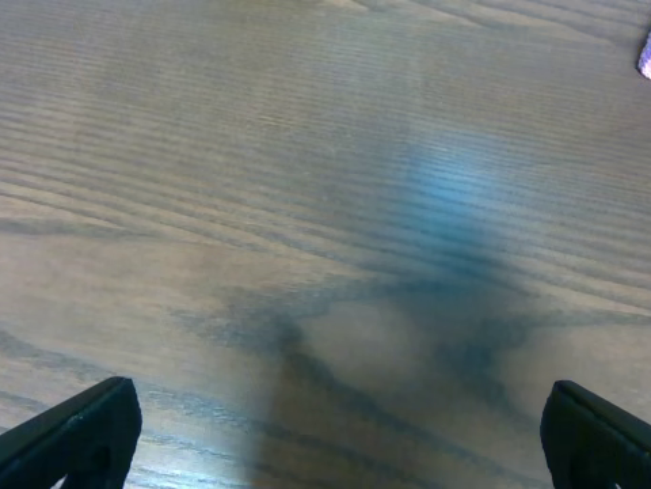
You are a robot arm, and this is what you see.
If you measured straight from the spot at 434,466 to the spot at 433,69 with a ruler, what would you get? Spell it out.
Twenty-one centimetres.
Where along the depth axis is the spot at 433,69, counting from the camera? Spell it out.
Twenty-six centimetres.
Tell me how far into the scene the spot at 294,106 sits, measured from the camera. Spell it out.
Twenty-five centimetres.
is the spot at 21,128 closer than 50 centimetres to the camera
Yes.
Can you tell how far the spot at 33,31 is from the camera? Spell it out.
Twenty-eight centimetres.
